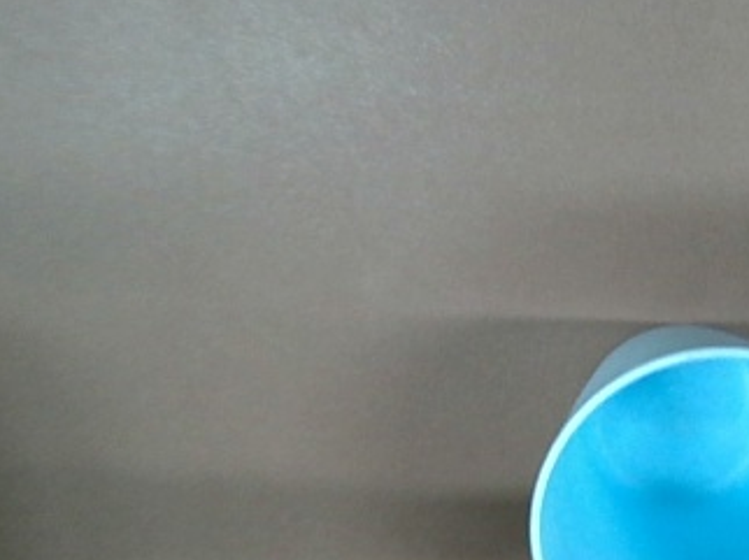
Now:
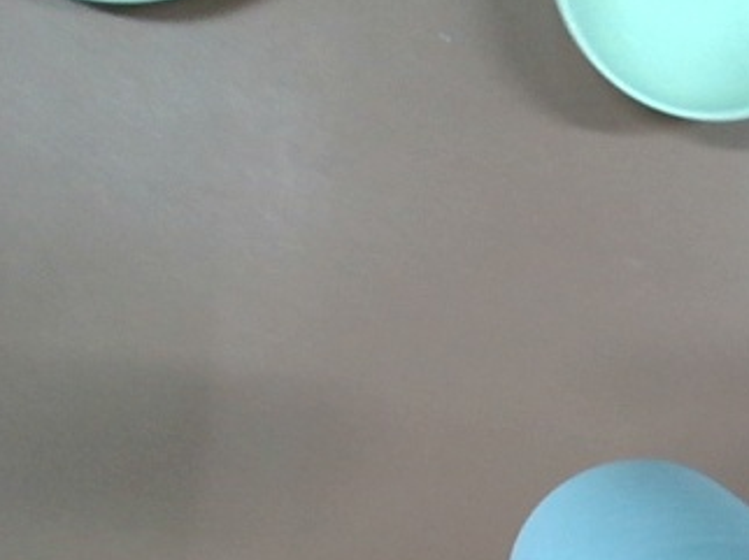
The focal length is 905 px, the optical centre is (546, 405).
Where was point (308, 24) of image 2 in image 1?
out of view
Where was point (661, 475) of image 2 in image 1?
out of view
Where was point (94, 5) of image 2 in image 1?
out of view
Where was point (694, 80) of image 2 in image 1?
out of view
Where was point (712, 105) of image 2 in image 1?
out of view
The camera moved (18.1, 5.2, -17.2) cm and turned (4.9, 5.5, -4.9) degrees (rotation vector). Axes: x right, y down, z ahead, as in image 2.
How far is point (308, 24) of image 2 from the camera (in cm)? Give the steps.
In image 1: out of view, so can't triangulate
Depth by eye ~ 40.7 cm
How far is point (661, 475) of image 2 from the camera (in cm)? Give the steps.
In image 1: out of view, so can't triangulate
Depth by eye ~ 20.5 cm
